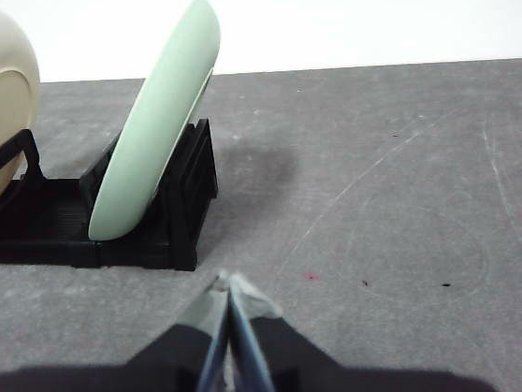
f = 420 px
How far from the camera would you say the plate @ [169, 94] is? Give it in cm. 24.0
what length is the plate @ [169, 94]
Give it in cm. 17.4
